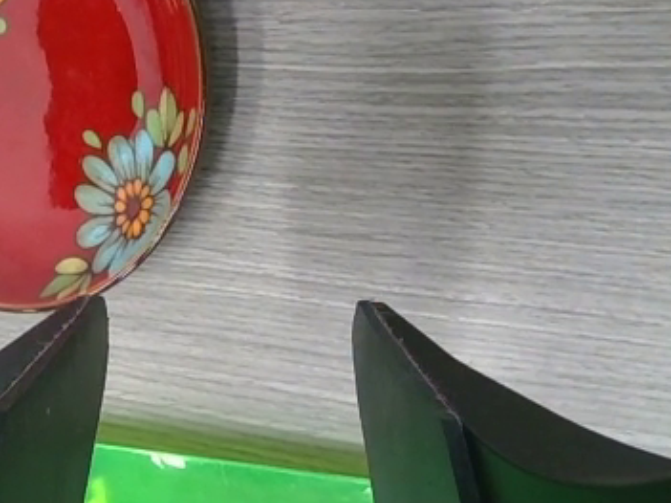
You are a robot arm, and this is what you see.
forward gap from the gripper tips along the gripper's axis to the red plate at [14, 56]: 13 cm.
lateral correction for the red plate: 7 cm left.
